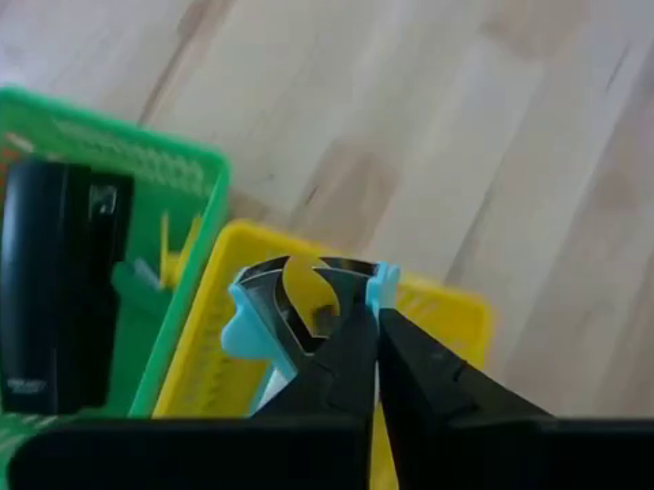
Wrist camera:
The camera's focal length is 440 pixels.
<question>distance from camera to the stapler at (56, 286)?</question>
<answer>21.6 centimeters.</answer>
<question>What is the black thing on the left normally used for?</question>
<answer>Fastening sheets of paper together</answer>
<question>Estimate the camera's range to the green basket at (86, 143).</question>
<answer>22.3 centimeters.</answer>
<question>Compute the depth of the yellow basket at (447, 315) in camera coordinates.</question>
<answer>20.3 centimeters.</answer>
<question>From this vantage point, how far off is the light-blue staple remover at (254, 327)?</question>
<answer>13.6 centimeters.</answer>
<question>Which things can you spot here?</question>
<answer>I can see a green basket, a yellow basket, a black stapler, a light-blue staple remover, a black gripper and a wooden surface.</answer>
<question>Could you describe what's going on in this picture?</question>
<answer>A black gripper is at a light-blue staple remover above a yellow basket. Next to it is a green basket with a black stapler and some smaller yellow and green items inside. Both baskets sit on a pale wooden surface.</answer>
